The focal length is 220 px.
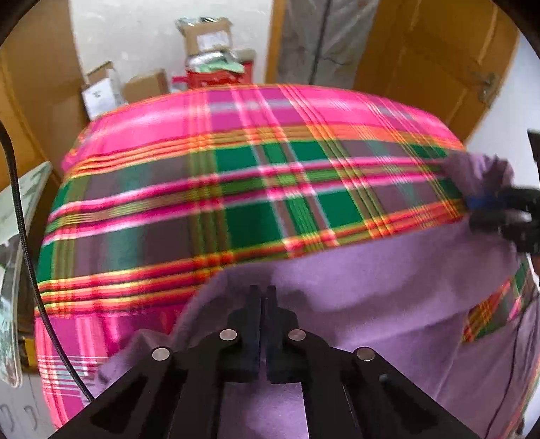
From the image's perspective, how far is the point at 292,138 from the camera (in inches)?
9.10

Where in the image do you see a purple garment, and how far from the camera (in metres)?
[390, 292], 0.132 metres

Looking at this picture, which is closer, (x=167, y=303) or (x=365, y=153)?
(x=167, y=303)

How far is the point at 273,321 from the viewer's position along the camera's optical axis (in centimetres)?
8.8

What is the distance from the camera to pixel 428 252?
0.506 ft

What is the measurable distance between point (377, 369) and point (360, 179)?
0.618 ft

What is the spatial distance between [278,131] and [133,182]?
16.4cm

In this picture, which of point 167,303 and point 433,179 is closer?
point 167,303

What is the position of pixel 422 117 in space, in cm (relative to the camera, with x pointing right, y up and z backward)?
(34.9, 24.1, -37.0)

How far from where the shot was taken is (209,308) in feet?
0.384

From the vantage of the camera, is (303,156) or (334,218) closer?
(334,218)

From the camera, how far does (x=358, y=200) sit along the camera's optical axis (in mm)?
192

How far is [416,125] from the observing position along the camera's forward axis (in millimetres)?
331

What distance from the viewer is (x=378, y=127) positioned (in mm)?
283

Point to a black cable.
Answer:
(24, 232)

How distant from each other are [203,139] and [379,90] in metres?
1.540

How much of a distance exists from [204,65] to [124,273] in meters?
0.893

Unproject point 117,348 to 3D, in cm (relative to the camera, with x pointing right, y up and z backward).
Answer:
(-10.4, -8.5, -10.1)

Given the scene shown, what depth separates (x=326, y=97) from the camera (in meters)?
0.308
